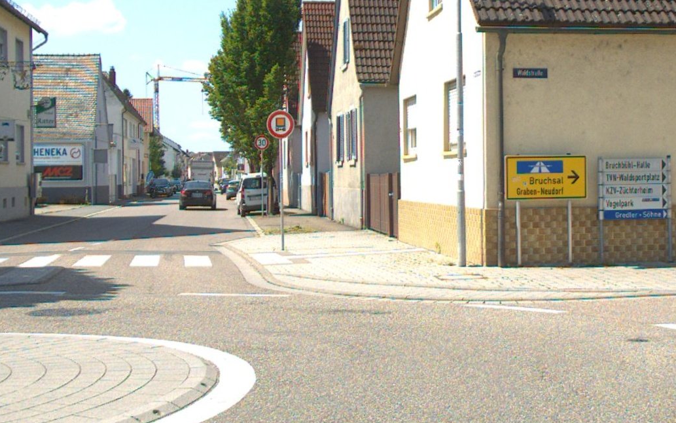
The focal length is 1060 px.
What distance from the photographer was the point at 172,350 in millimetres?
8928

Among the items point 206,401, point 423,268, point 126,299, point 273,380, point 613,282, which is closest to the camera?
point 206,401

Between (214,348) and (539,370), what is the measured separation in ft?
9.51

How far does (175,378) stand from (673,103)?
40.9 feet

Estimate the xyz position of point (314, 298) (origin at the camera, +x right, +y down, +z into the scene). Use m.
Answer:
(-0.30, 1.09, 14.03)

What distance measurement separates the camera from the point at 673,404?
6747 millimetres

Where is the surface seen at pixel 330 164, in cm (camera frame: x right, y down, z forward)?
(-33, -186, 4387)

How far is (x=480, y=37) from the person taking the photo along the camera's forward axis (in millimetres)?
17487

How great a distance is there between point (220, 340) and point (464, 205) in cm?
829

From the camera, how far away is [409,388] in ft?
24.4

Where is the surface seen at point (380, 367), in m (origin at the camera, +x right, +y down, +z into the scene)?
(0.34, 1.16, 8.31)

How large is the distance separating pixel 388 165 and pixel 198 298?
1756 centimetres

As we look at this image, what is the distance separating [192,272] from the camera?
61.1 ft

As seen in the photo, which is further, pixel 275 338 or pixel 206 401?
pixel 275 338

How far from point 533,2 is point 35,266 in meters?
10.1

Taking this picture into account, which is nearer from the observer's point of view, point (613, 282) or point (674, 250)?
point (613, 282)

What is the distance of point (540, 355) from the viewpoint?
28.4 ft

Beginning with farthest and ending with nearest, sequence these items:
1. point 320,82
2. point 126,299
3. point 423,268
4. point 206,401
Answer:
1. point 320,82
2. point 423,268
3. point 126,299
4. point 206,401

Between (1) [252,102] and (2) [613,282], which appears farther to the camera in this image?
(1) [252,102]

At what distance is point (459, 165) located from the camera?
19177 mm

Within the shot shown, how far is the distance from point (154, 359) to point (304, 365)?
1.21 m

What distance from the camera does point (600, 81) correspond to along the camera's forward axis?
17.2 m

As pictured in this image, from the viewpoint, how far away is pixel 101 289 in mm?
15464
